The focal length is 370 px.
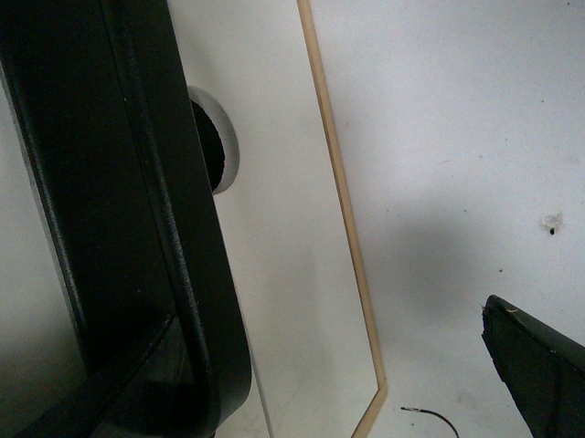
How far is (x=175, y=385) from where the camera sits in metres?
0.092

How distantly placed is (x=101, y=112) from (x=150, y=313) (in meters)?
0.047

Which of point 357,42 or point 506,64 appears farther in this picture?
point 357,42

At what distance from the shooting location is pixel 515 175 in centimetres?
18.1

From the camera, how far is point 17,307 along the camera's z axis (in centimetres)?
7.5

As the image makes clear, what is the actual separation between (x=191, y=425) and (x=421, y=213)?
167 millimetres

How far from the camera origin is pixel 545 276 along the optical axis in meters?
0.183

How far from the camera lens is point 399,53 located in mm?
199

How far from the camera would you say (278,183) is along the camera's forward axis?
0.538 feet

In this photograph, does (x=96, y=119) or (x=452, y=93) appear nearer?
(x=96, y=119)

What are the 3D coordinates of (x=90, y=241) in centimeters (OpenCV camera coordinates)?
(-4.5, 0.4, 8.0)

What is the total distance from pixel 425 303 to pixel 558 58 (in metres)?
0.141

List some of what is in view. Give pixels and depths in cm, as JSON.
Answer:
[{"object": "handle", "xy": [119, 182], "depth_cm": 8.1}]

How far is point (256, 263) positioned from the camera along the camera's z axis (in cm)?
14.3

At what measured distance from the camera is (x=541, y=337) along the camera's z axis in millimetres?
80

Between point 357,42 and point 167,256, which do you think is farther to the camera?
point 357,42

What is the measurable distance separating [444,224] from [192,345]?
0.541ft

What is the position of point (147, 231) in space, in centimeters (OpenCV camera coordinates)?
(-3.3, 0.2, 8.4)
